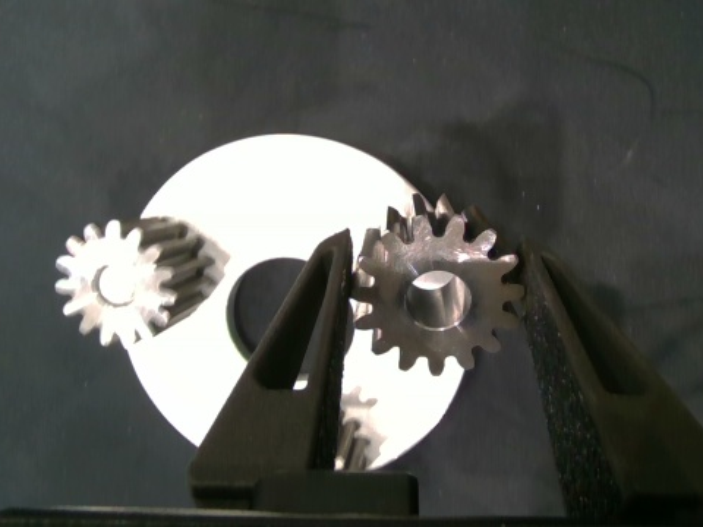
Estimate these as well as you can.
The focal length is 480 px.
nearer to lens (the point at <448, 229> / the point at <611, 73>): The point at <448, 229>
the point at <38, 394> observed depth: 22.1 cm
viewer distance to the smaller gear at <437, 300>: 11.7 cm
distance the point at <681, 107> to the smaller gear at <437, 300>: 12.0 cm
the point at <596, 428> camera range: 6.9 cm
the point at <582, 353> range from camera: 8.2 cm
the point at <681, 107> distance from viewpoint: 15.6 cm
